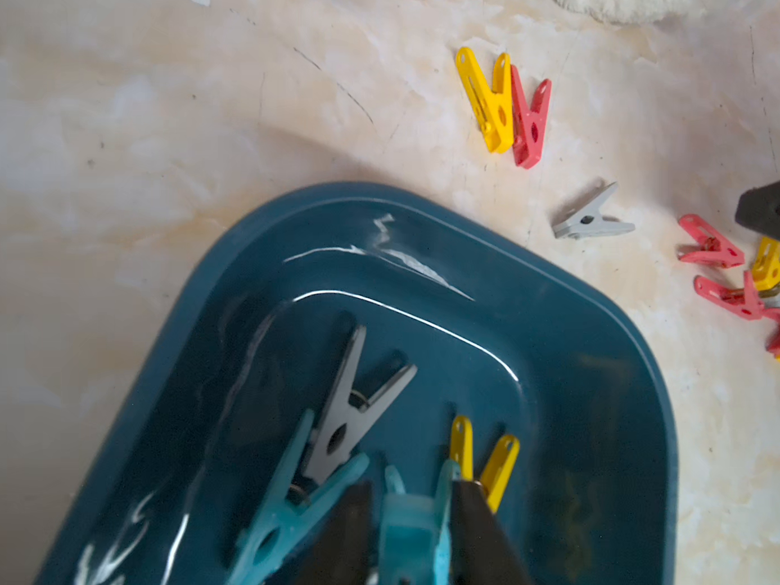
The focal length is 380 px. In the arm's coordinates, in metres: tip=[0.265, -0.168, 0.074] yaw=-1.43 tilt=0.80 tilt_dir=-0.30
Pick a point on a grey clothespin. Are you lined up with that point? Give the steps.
Grey clothespin: at (354, 410)
Going straight down, the gripper lands at: (408, 502)
Offset right in the picture ≈ -0.001 m
Offset up in the picture ≈ 0.017 m
Picture right, in the arm's axes = (cos(yaw), sin(yaw)) = (cos(-1.43), sin(-1.43)) = (0.140, -0.990)
Picture up, in the arm's axes = (-sin(yaw), cos(yaw)) = (0.990, 0.140)
Move = offset right · picture right + offset up · picture up = -0.001 · (0.140, -0.990) + 0.017 · (0.990, 0.140) = (0.017, 0.003) m
New position = tip + move = (0.265, -0.168) + (0.017, 0.003) = (0.282, -0.165) m
Distance to move = √(0.017² + 0.003²) = 0.017 m
Lined up (within 0.02 m)? 0.017 < 0.02, so yes
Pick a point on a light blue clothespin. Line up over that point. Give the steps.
Light blue clothespin: at (411, 538)
Going straight down, the gripper lands at: (408, 502)
Offset right in the picture ≈ -0.005 m
Offset up in the picture ≈ -0.003 m
Picture right, in the arm's axes = (cos(yaw), sin(yaw)) = (cos(-1.43), sin(-1.43)) = (0.140, -0.990)
Picture up, in the arm's axes = (-sin(yaw), cos(yaw)) = (0.990, 0.140)
Move = offset right · picture right + offset up · picture up = -0.005 · (0.140, -0.990) + (-0.003) · (0.990, 0.140) = (-0.004, 0.005) m
New position = tip + move = (0.265, -0.168) + (-0.004, 0.005) = (0.261, -0.163) m
Distance to move = √((-0.004)² + 0.005²) = 0.006 m
Lined up already (within 0.02 m)? 0.006 < 0.02, so yes
